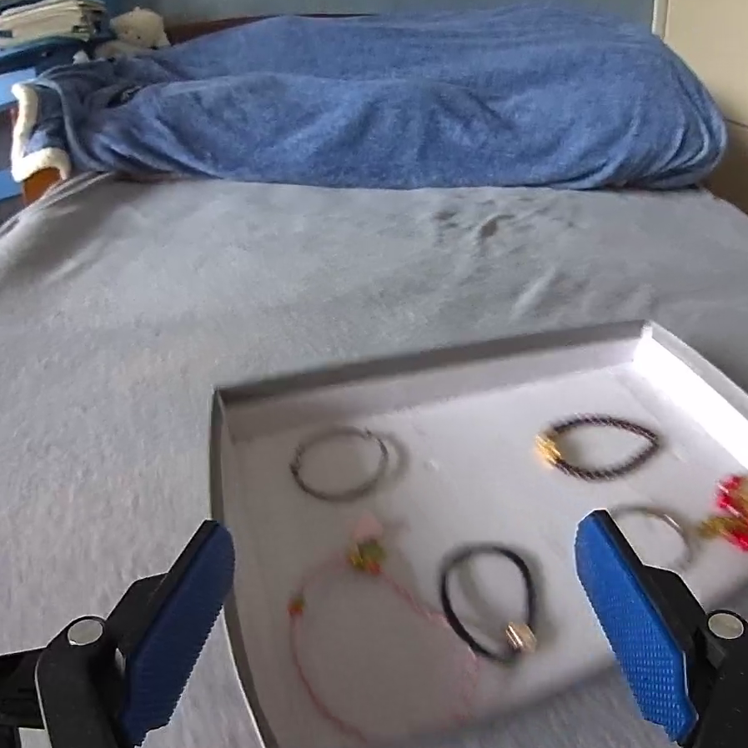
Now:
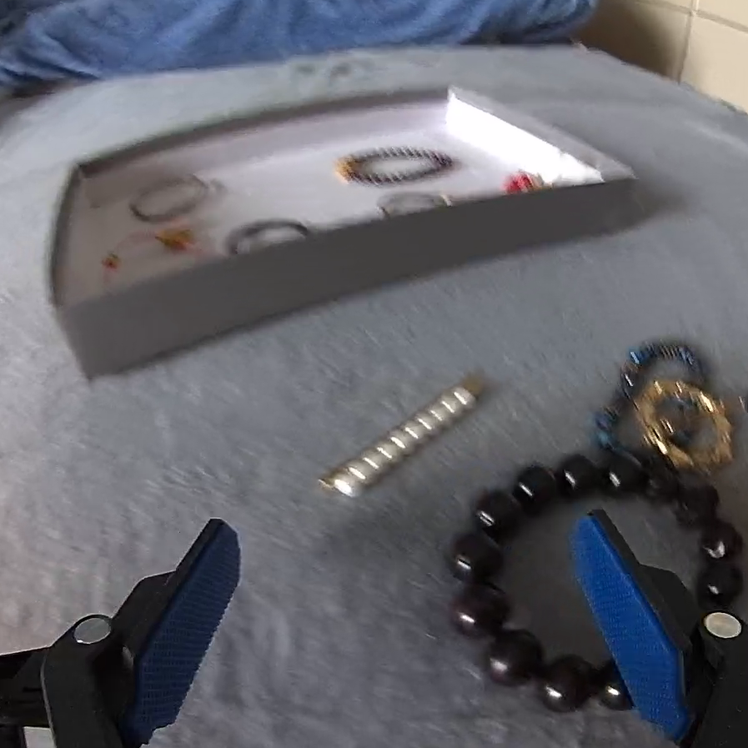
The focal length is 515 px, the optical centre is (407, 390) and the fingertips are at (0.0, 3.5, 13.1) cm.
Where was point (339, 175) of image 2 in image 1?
[543, 458]
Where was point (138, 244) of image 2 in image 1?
[325, 572]
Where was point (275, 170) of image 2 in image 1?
[461, 427]
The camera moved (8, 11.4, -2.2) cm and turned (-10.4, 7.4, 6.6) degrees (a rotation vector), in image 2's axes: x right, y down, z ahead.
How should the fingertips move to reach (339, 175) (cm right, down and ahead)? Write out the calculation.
In image 1: (543, 458)
Lens distortion: too large to triangulate
Estimated depth ≈ 30.3 cm
Right of the camera ≈ -4.3 cm
Down from the camera ≈ -13.6 cm
Offset = (right, down, depth) - fingertips = (-4.3, -13.6, 30.3) - (0.0, 3.5, 13.1) = (-4.3, -17.1, 17.2) cm
Would closing now pinch that exact spot? no
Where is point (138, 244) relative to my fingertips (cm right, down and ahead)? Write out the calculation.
In image 1: (325, 572)
Lens distortion: too large to triangulate
Estimated depth ≈ 24.3 cm
Right of the camera ≈ -14.5 cm
Down from the camera ≈ -7.9 cm
Offset = (right, down, depth) - fingertips = (-14.5, -7.9, 24.3) - (0.0, 3.5, 13.1) = (-14.5, -11.4, 11.2) cm
Would closing now pinch that exact spot? no
